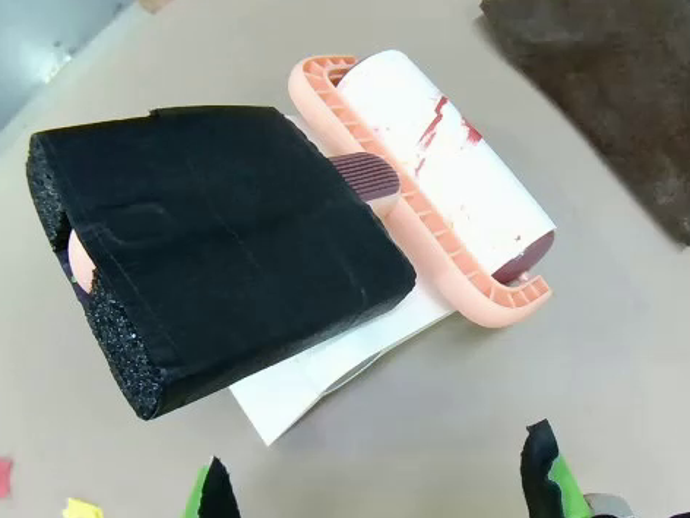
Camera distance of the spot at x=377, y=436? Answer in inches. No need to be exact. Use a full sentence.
By my estimate, the spot at x=377, y=436 is 9 in from the camera.
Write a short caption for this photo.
A roller tool with its handle inside a black foam sleeve lies on a pale surface in front of a gripper.
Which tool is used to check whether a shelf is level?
A spirit level
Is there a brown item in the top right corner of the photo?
Yes, there is a dark brown item in the top right corner.
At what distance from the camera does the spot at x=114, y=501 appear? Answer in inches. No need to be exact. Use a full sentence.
Seen from the camera, the spot at x=114, y=501 lies at a depth of 9 in.
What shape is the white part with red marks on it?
It is shaped like a cylinder.
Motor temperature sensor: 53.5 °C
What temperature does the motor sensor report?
The motor sensor reports 53.5 °C.
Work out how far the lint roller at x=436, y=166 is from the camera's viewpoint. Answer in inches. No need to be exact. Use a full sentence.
The lint roller at x=436, y=166 sits 8 in from the camera.
